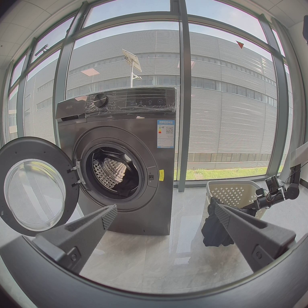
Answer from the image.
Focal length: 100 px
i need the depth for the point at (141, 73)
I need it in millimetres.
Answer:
around 869 millimetres
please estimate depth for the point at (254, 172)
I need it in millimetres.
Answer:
around 1071 millimetres
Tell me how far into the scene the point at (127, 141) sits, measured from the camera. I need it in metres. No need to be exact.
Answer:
around 0.42 metres
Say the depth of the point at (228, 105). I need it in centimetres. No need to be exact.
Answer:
around 86 centimetres
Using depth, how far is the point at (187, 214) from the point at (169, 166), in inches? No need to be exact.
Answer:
around 23 inches
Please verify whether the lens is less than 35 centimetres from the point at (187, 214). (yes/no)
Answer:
no
